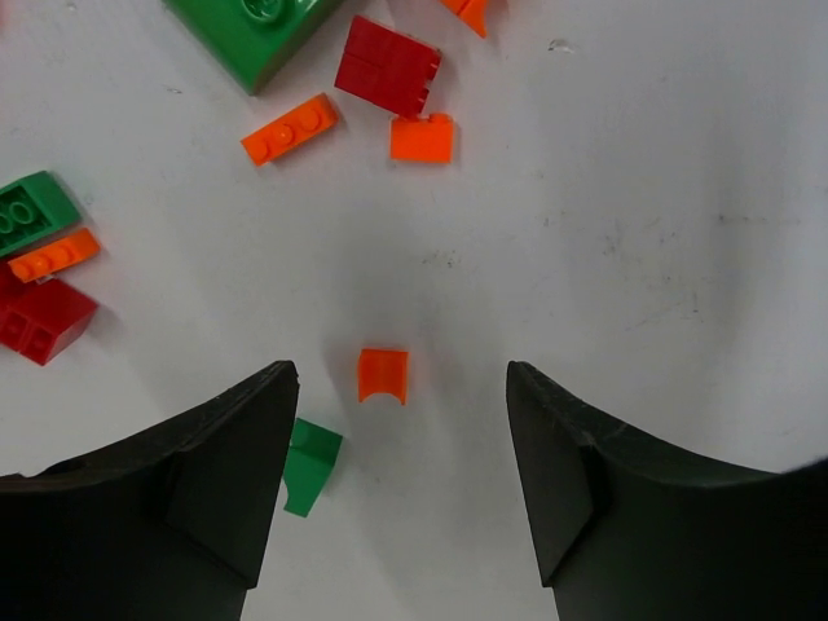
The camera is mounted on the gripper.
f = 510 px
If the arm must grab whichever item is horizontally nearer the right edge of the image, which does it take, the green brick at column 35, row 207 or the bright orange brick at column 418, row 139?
the bright orange brick

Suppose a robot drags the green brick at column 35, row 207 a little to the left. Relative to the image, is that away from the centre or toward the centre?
away from the centre

